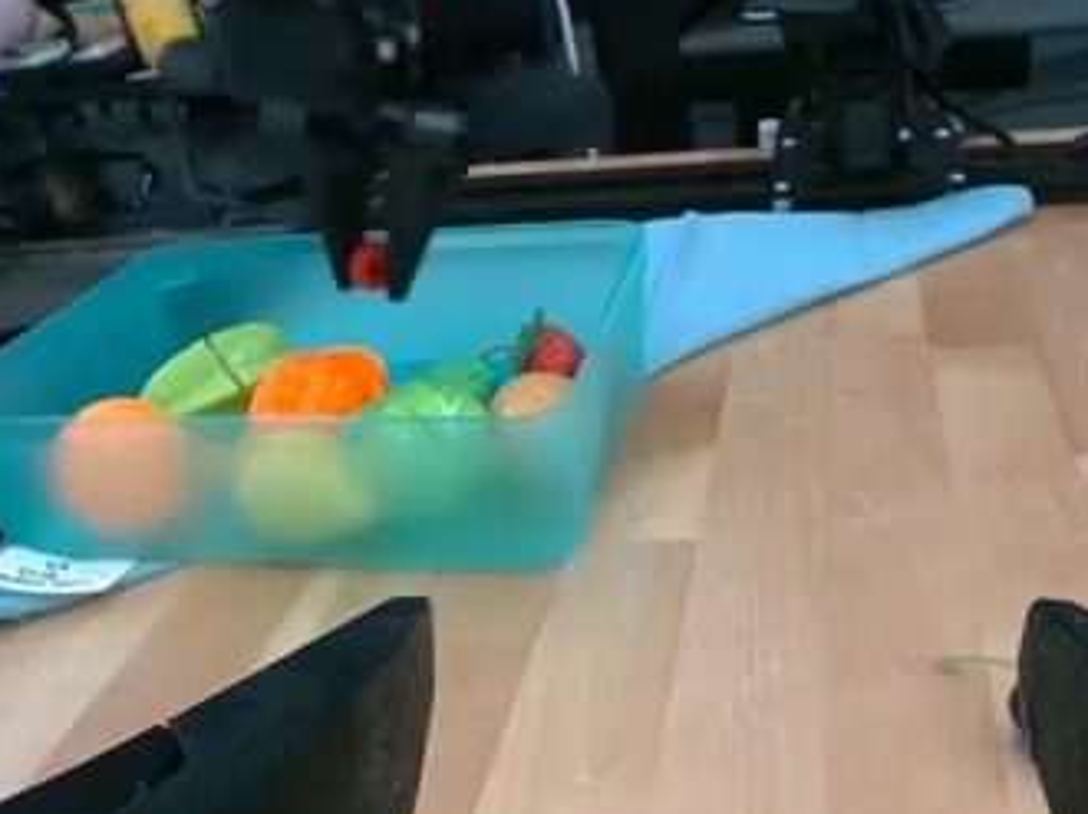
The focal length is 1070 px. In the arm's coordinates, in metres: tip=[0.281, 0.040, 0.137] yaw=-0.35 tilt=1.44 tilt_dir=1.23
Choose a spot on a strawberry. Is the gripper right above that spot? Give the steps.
Strawberry: at (548, 350)
Spot straight below the gripper: below the image
Gap right in the image ≈ -0.060 m
Gap up in the image ≈ 0.356 m
Image right, in the arm's axes = (cos(yaw), sin(yaw)) = (cos(-0.35), sin(-0.35)) = (0.939, -0.343)
Image up, in the arm's axes = (-sin(yaw), cos(yaw)) = (0.343, 0.939)
Move = gap right · image right + gap up · image up = -0.060 · (0.939, -0.343) + 0.356 · (0.343, 0.939) = (0.066, 0.355) m
Target = tip + move = (0.281, 0.040) + (0.066, 0.355) = (0.347, 0.395) m
Distance to move = √(0.066² + 0.355²) = 0.361 m
Lined up (within 0.02 m)? 0.361 ≥ 0.02, so no
